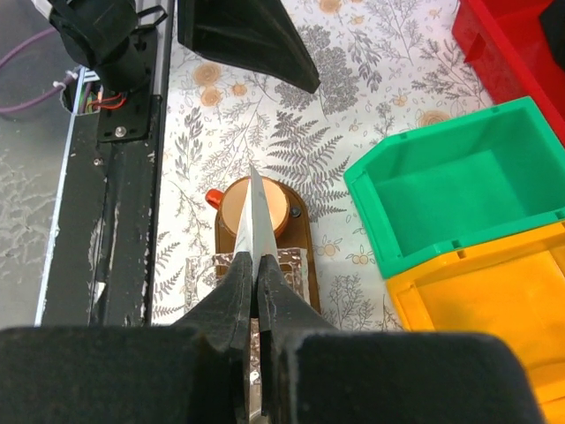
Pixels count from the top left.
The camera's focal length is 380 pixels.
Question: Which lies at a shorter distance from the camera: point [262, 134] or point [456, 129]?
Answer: Point [456, 129].

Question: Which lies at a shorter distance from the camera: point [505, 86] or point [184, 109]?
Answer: Point [505, 86].

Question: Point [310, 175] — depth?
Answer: 450 mm.

